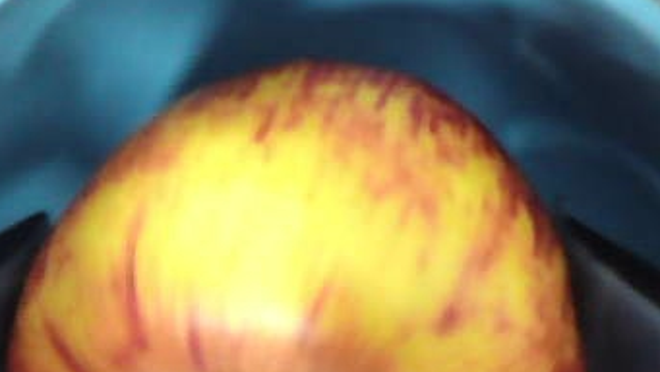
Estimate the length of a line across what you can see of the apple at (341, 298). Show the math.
Physical span ≈ 6.5 cm
Endpoints: (22, 298), (570, 298)
Span in the image = 570 − 22 = 548 px
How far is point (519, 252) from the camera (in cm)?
9.8
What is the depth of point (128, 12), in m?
0.14
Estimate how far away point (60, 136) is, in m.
0.15
